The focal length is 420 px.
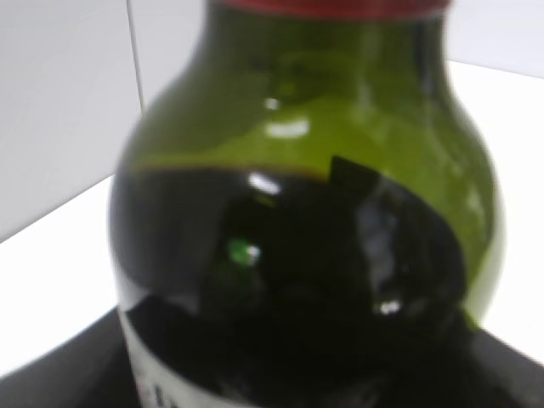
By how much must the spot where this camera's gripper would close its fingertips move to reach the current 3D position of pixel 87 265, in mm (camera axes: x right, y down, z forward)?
(-113, 11, 130)

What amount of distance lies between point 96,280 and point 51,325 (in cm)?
3.3

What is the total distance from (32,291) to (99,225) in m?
0.061

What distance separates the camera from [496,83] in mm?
539

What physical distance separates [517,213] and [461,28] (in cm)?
34.8

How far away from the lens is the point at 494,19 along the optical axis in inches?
21.31

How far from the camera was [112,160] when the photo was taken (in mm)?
336

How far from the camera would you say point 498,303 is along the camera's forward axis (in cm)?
24.7

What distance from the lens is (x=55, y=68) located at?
0.270m

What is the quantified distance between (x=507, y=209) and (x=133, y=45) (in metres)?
0.312

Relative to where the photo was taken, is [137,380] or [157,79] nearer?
[137,380]

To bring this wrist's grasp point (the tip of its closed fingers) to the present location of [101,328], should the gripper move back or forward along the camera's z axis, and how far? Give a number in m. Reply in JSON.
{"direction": "back", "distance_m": 0.034}

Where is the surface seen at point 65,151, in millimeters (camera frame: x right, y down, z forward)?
(-147, -28, 295)

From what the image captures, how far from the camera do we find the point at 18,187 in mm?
277

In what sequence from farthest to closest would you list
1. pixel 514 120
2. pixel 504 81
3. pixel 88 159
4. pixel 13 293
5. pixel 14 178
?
1. pixel 504 81
2. pixel 514 120
3. pixel 88 159
4. pixel 14 178
5. pixel 13 293

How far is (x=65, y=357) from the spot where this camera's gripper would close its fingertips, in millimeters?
60

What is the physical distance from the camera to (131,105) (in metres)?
0.338

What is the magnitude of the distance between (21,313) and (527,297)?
285 mm

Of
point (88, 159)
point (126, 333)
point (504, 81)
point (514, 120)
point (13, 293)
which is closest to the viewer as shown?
point (126, 333)

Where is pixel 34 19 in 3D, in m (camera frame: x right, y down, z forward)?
(-0.142, -0.102, 0.249)

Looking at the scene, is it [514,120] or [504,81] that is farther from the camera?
[504,81]

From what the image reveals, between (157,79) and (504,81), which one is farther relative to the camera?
(504,81)

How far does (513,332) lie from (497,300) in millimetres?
23

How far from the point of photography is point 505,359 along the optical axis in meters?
0.076

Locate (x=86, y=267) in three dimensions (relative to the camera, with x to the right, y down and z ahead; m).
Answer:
(-0.111, 0.045, 0.248)

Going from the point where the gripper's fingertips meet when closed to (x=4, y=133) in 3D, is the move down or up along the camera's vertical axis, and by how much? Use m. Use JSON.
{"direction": "up", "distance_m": 0.068}

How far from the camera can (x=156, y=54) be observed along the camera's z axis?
34.6cm
